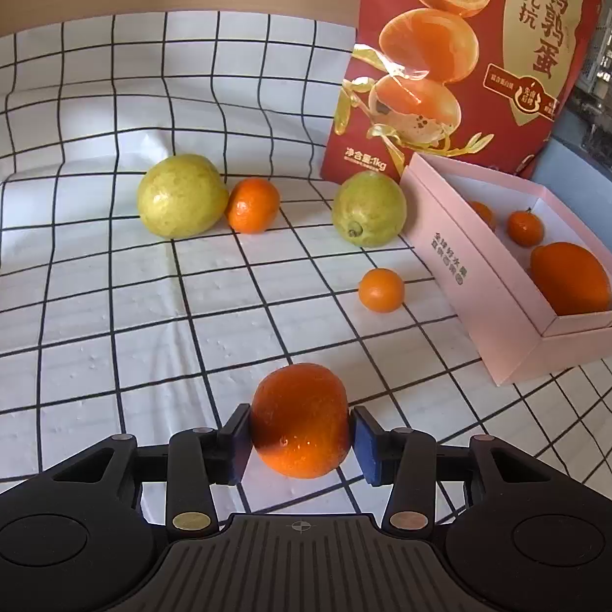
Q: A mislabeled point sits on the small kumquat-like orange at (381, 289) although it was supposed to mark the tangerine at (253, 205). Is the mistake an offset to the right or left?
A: right
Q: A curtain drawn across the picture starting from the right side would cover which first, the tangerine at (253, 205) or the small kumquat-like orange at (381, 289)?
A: the small kumquat-like orange
